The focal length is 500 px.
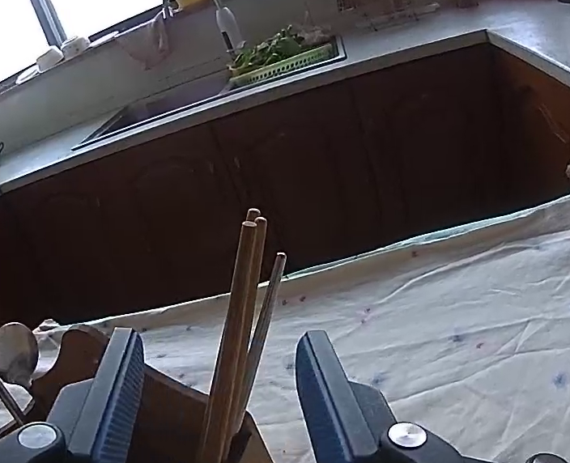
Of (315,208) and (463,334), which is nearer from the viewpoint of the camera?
(463,334)

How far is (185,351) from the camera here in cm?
46.7

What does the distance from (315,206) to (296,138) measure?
191 mm

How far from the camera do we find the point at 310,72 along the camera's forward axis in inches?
44.49

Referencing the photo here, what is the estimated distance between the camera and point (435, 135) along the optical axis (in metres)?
1.156

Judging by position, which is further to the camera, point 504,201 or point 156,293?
point 156,293

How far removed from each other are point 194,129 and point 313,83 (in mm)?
315

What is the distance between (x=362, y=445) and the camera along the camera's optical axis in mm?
80

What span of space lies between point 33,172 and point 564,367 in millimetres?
1372

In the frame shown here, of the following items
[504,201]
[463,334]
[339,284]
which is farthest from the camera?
[504,201]

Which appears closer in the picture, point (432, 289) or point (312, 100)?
point (432, 289)

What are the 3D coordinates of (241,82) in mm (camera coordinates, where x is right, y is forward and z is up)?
(-108, 1268, 389)

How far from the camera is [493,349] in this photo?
13.79 inches

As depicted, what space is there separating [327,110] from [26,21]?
4.825 feet

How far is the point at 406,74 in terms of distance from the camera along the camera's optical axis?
1090 millimetres

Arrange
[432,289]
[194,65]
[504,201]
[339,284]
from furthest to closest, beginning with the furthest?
1. [194,65]
2. [504,201]
3. [339,284]
4. [432,289]

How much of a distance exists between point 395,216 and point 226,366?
115.9 centimetres

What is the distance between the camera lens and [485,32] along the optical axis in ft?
3.335

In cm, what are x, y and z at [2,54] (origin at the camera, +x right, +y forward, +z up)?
(-123.1, 185.5, 78.9)

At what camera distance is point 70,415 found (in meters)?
0.083

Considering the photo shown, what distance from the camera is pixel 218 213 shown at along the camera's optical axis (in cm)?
131.7

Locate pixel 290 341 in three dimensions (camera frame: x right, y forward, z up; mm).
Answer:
(6, 433, -97)

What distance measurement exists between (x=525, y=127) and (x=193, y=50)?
1113 mm
